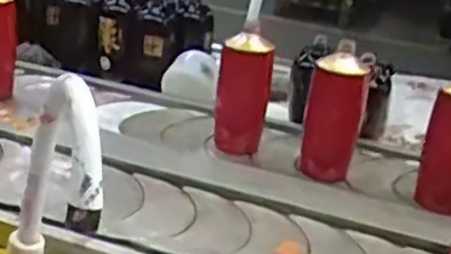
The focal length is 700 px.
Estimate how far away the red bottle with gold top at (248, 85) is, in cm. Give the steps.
Opposite edges: (251, 32), (234, 154)
Real span ≈ 19.0 cm
Span in pixels = √((251 − 234)² + (154 − 32)²) = 123 px
Distance from the camera = focal length × real span / span in pixels = 700 × 19.0 / 123 = 108.1 cm
